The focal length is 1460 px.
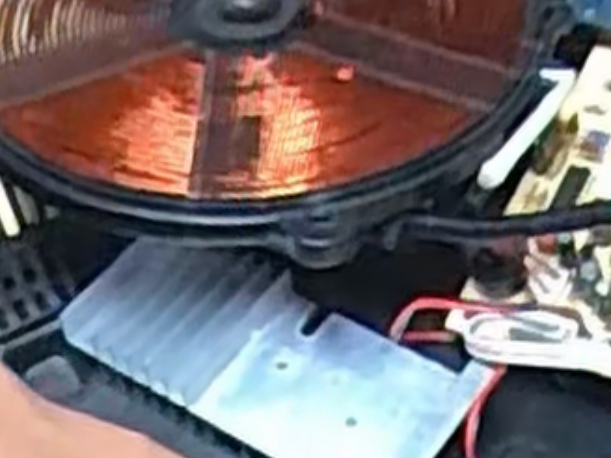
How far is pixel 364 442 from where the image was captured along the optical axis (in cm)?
34.5

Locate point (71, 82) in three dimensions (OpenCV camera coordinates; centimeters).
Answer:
(-5.9, -3.7, 37.1)

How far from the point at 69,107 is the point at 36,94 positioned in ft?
0.033

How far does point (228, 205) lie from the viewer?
33.3cm

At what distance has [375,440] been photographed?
0.344 meters

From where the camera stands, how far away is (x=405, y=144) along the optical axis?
0.341m

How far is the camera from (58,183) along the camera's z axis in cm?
34.9

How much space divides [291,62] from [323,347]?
0.073 meters

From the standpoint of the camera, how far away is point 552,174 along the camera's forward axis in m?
0.382

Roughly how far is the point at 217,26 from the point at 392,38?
0.154ft

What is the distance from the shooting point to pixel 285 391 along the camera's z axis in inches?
14.27

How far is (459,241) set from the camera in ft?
1.147

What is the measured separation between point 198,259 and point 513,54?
0.096 meters

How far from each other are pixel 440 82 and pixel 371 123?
2.8cm

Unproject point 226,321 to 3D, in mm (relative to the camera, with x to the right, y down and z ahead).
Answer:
(-20, 23, 370)

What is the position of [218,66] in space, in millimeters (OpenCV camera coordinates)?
(-22, -42, 373)

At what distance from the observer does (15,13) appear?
403 millimetres
